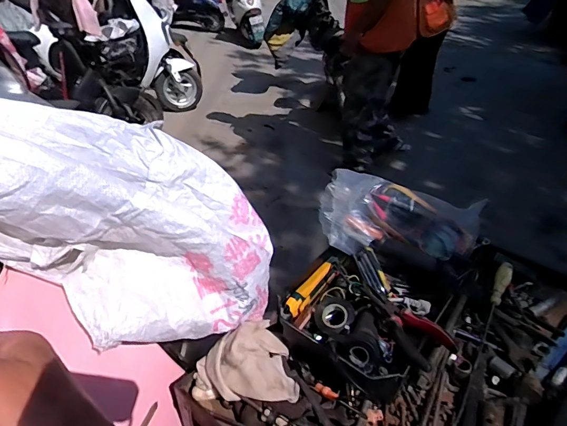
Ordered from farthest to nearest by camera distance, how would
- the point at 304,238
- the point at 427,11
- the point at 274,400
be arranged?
the point at 427,11 → the point at 304,238 → the point at 274,400

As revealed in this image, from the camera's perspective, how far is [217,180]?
0.56m

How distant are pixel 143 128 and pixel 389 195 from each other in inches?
16.86

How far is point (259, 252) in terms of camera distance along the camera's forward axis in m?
0.56

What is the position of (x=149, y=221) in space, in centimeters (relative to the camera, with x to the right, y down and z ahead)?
(-15.8, 1.0, 46.0)

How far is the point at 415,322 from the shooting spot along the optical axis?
0.54 meters

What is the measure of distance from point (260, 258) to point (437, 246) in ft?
1.01

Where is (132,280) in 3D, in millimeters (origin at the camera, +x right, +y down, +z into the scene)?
(-196, 87, 502)

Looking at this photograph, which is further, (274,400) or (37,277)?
(274,400)

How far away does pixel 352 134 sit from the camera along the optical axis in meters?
2.09

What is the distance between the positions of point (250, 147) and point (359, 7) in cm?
110.8

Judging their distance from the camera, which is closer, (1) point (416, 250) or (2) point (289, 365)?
(2) point (289, 365)

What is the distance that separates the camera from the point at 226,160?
2.47 meters

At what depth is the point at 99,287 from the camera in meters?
0.48

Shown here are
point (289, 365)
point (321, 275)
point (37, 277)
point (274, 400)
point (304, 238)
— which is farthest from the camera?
point (304, 238)

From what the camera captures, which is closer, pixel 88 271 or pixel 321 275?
pixel 88 271

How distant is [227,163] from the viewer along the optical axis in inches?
96.36

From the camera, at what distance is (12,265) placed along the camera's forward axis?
43.7 cm

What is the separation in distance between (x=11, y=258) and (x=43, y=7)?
2.08 m

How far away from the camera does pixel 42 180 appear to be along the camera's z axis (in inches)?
15.47

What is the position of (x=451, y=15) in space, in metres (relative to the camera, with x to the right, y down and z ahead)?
(0.999, -1.175, 2.316)

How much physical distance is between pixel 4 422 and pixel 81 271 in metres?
0.29

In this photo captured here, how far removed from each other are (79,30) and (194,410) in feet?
6.83
